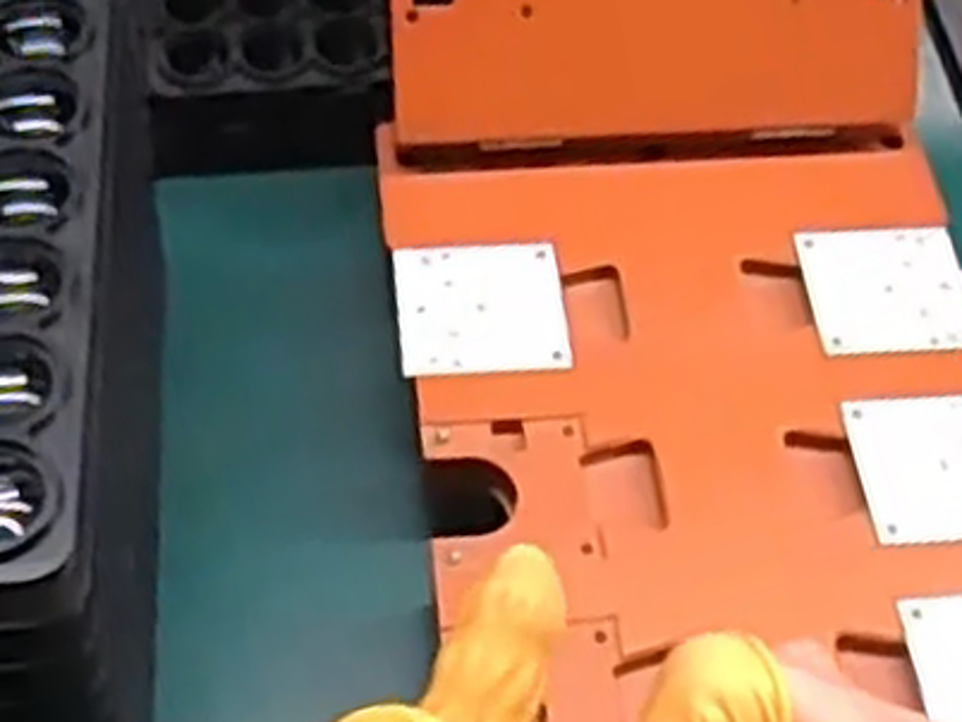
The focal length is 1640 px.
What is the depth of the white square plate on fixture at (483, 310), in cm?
46.6
